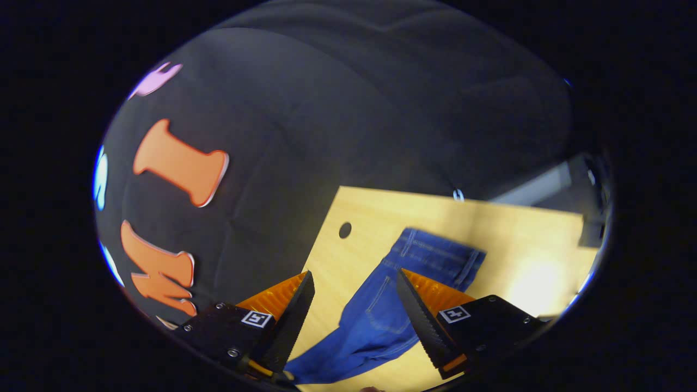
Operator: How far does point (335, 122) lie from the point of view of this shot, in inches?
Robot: 21.1 in.
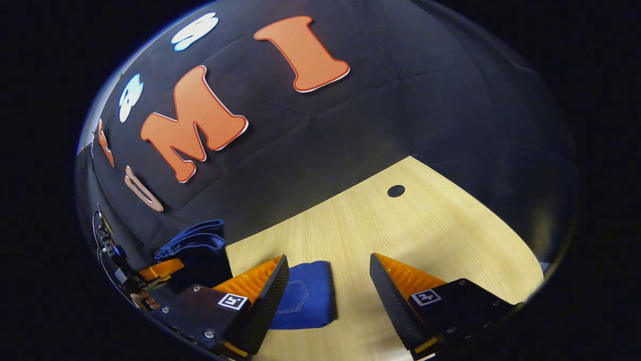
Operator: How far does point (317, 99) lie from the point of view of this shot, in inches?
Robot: 16.5 in.
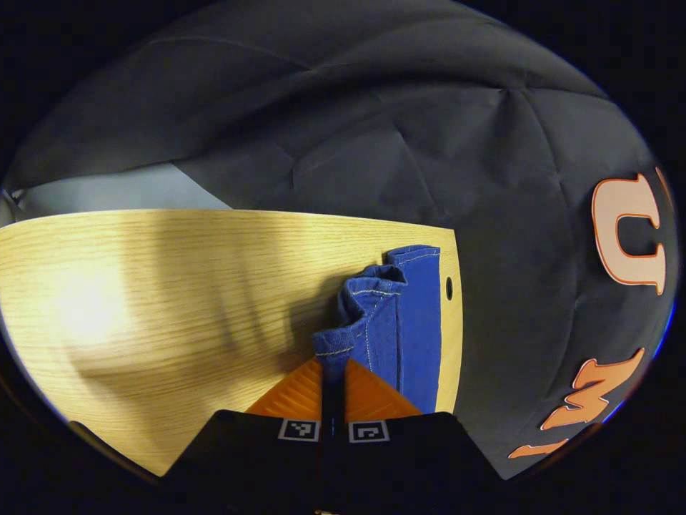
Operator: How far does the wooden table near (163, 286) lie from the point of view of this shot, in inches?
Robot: 3.6 in.
